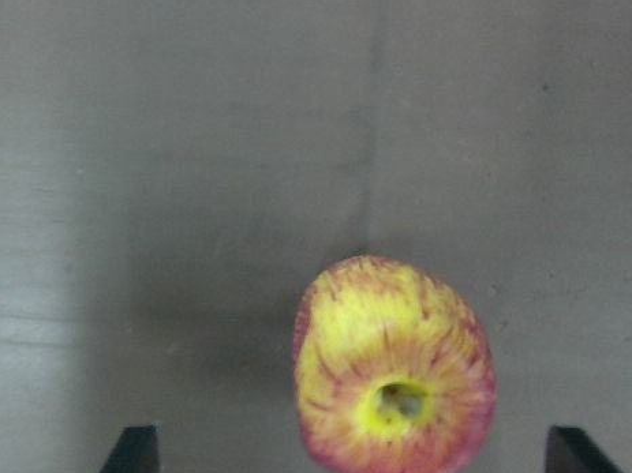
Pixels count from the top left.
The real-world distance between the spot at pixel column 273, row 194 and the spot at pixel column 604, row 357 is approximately 14.2 centimeters.
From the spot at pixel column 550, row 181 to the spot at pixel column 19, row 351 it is 21.1 centimeters.
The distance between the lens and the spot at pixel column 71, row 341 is 23.7 centimeters.
